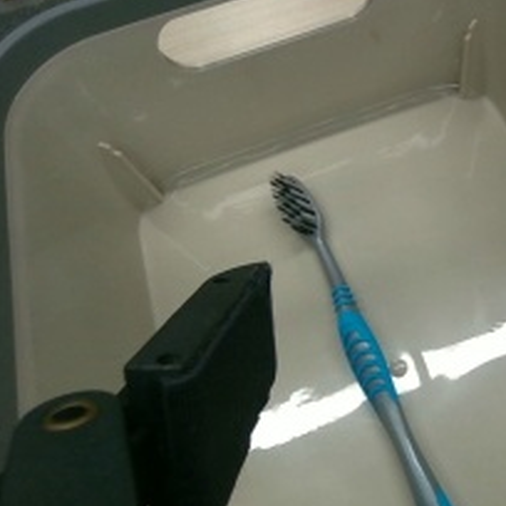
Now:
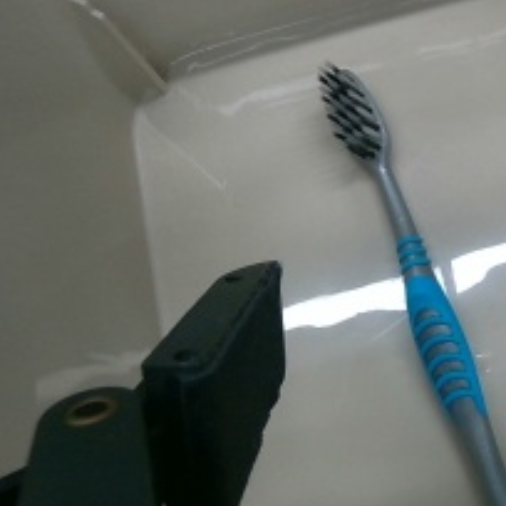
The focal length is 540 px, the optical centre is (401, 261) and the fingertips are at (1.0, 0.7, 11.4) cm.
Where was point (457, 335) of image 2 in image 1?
[374, 348]
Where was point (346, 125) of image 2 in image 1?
[290, 212]
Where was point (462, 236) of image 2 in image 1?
[384, 293]
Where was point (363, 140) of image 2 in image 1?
[302, 221]
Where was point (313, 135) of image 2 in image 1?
[269, 223]
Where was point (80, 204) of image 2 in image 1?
[106, 281]
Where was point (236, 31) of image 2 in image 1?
[213, 154]
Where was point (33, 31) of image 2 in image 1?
[75, 168]
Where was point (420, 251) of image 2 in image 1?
[348, 295]
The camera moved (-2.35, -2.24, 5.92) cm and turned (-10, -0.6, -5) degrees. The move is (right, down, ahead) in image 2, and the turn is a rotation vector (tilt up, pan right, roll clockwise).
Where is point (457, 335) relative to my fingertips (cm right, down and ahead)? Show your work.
In image 1: (374, 348)
Lens distortion: small
Corrected for the turn = (374, 348) rotated by (10, 0.6, 5) degrees = (377, 251)
Shift in y = 251 − 335 = -84 px
Pixels from centre = 251 − 261 = -10 px
Depth = (focal length × move down − pixels from centre × move ahead) / shift = (540 × (-2.24) − (-10) × 5.92) / (-84) = (-1209.6 − (-59.2)) / (-84) = -1150.4 / (-84) = 13.7 cm
Right of the camera = (x − centre x) × depth / focal length = (457 − 401) × 13.7 / 540 = 1.4 cm
Down from the camera = (y − centre y) × depth / focal length = (335 − 261) × 13.7 / 540 = 1.9 cm
From the fingertips = (right, down, depth) − fingertips = (1.4, 1.9, 13.7) − (1.0, 0.7, 11.4) = (0.4, 1.2, 2.3) cm
Between the fingers? no
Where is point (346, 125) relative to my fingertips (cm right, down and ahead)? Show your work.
In image 1: (290, 212)
Lens distortion: small
Corrected for the turn = (290, 212) rotated by (10, 0.6, 5) degrees = (301, 105)
Shift in x = 301 − 346 = -45 px
Pixels from centre = 301 − 401 = -100 px
Depth = (focal length × move right − pixels from centre × move ahead) / shift = (540 × (-2.35) − (-100) × 5.92) / (-45) = (-1269 − (-592)) / (-45) = -677 / (-45) = 15.0 cm
Right of the camera = (x − centre x) × depth / focal length = (346 − 401) × 15.0 / 540 = -1.5 cm
Down from the camera = (y − centre y) × depth / focal length = (125 − 261) × 15.0 / 540 = -3.8 cm
From the fingertips = (right, down, depth) − fingertips = (-1.5, -3.8, 15.0) − (1.0, 0.7, 11.4) = (-2.5, -4.5, 3.6) cm
Between the fingers? no
